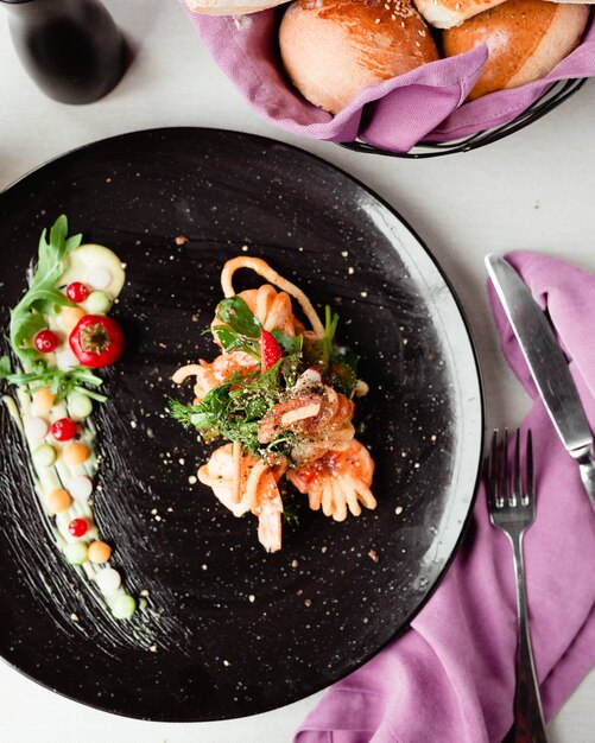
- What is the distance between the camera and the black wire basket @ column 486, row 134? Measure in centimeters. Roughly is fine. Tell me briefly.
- 57 centimetres from the camera.
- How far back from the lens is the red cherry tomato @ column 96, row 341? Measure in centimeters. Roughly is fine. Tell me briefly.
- It's 59 centimetres away.
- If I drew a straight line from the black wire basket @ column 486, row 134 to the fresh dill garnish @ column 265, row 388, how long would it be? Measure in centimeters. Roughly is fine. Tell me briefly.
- Roughly 16 centimetres.
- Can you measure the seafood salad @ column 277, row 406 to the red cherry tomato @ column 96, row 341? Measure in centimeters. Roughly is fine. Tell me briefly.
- About 10 centimetres, straight-line.
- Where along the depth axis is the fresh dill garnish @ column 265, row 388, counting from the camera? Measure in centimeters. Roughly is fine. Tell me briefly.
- 56 centimetres from the camera.
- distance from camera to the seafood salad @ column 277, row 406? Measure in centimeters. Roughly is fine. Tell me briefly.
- Somewhere near 55 centimetres.
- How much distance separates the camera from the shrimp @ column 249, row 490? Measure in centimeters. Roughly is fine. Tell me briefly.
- It's 57 centimetres away.
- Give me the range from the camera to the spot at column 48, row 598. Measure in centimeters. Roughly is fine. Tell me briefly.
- Depth: 61 centimetres.
